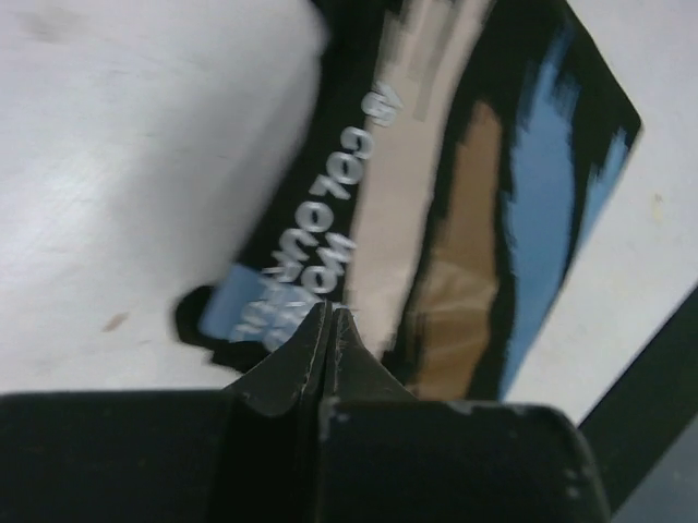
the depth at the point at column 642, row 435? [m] 0.409 meters
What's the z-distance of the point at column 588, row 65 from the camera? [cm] 25.9 centimeters
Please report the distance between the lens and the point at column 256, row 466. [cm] 5.0 centimeters
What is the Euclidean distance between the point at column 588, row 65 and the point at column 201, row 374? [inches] 11.5 inches
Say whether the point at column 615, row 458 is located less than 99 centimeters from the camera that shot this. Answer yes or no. yes
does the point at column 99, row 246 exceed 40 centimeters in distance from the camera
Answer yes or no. no
